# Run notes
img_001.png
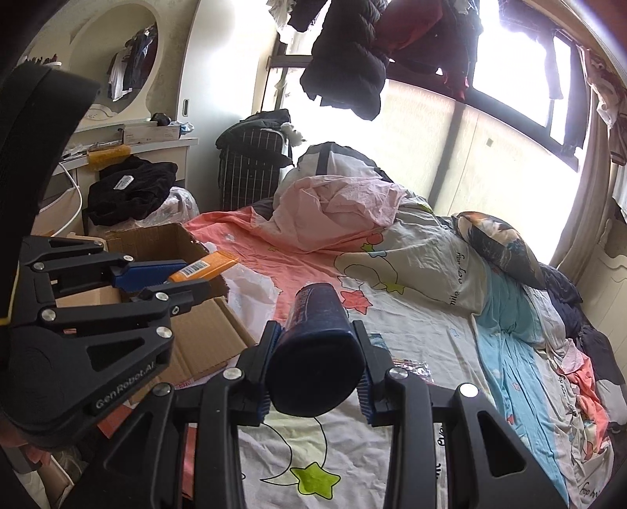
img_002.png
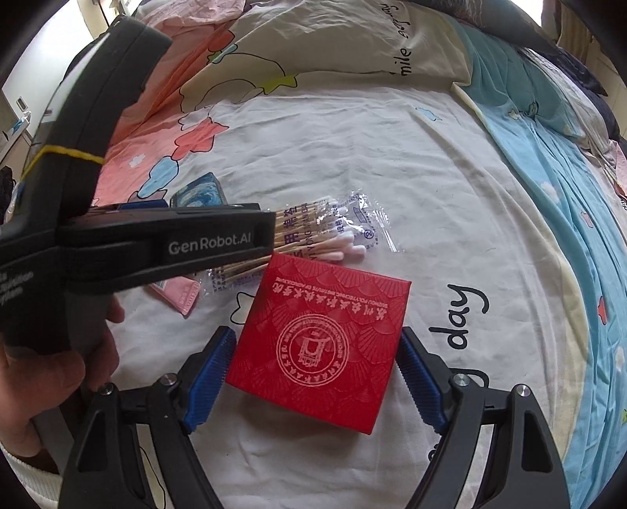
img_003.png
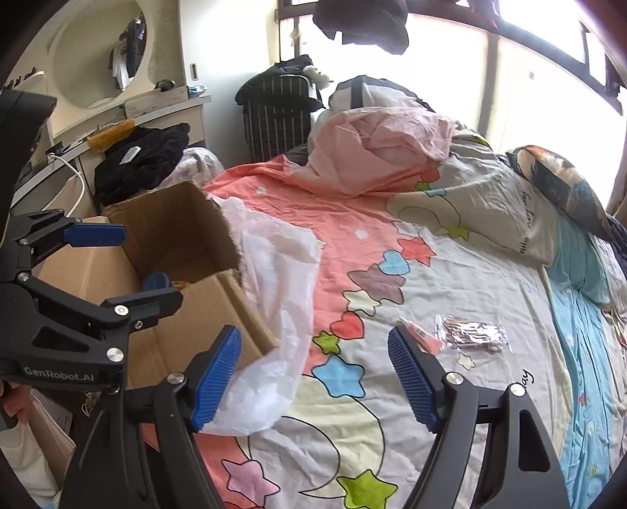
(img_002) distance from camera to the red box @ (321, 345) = 9.7 cm.
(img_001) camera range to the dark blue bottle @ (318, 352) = 7.7 cm.
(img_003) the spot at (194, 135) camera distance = 64.3 cm.
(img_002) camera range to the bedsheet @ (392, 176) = 17.6 cm.
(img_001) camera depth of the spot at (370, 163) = 80.9 cm.
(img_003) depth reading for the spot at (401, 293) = 36.4 cm.
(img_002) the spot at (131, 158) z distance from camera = 25.9 cm.
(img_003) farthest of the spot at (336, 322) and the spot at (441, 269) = The spot at (441, 269).
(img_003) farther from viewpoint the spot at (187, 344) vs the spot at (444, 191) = The spot at (444, 191).
